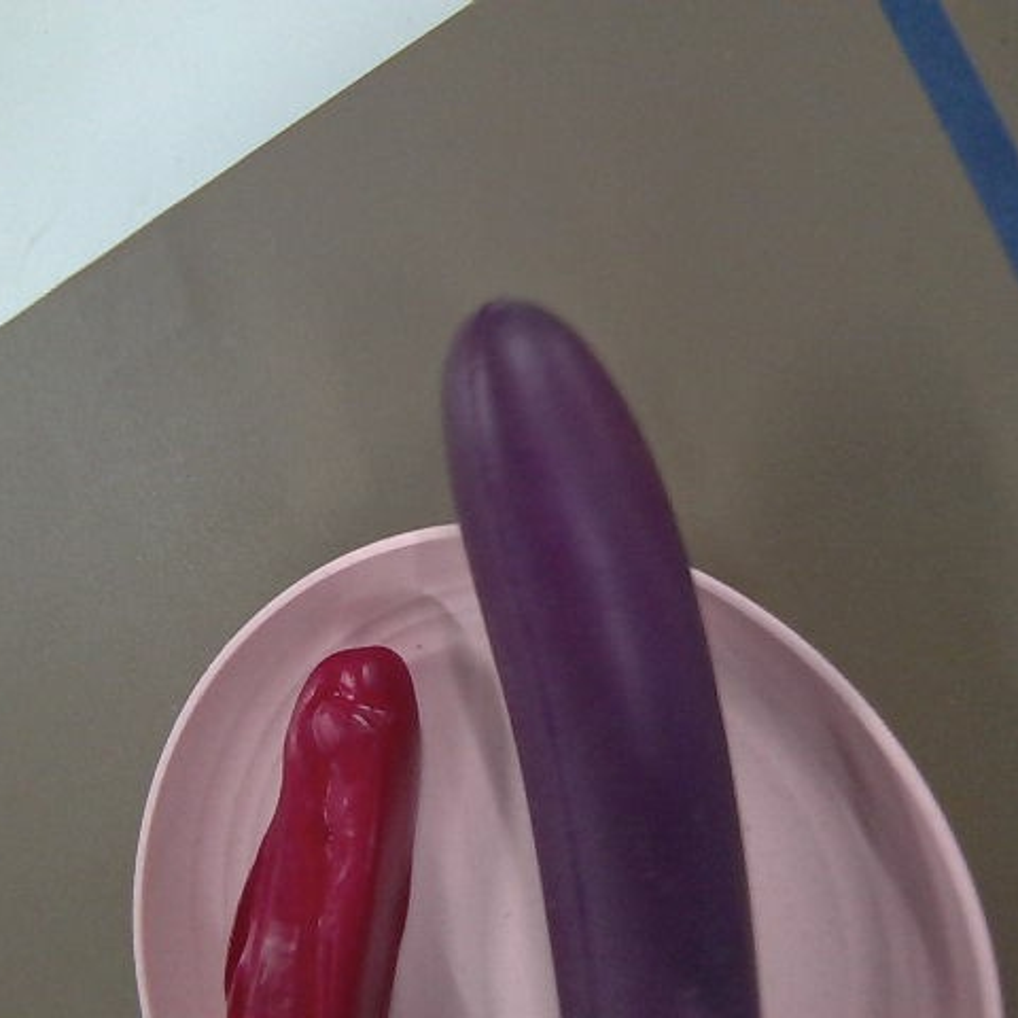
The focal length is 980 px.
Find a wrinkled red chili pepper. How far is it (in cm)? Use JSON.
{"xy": [321, 910], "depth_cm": 22.9}
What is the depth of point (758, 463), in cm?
22.5
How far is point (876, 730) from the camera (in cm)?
18.7
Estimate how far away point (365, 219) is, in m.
0.266
